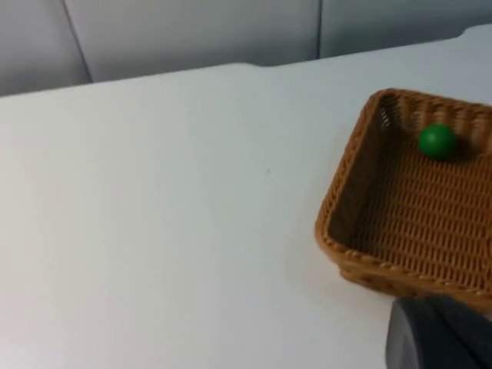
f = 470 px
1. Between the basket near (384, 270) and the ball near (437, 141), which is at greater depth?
The ball.
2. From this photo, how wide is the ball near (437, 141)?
4.8 centimeters.
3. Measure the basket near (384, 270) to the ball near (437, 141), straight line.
22.5 centimeters.
